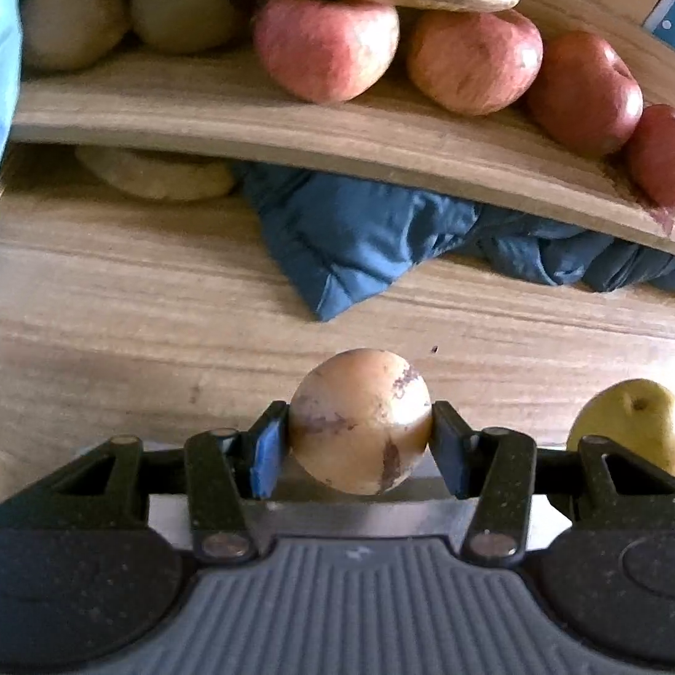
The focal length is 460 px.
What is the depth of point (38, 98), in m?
0.164
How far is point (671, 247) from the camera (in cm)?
22.9
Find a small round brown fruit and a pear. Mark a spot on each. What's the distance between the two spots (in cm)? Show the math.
Small round brown fruit: pixel (360, 409), depth ≈ 12.8 cm
Pear: pixel (640, 415), depth ≈ 13.5 cm
Offset in the image plane ≈ 9.9 cm
Depth offset = 13.5 - 12.8 = 0.7 cm
Total distance = √(offset in the image plane² + depth offset²) = √(9.9² + 0.7²) = 9.9 cm
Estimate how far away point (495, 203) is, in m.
0.209
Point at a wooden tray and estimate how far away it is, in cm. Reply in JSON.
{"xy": [227, 107], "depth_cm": 18.4}
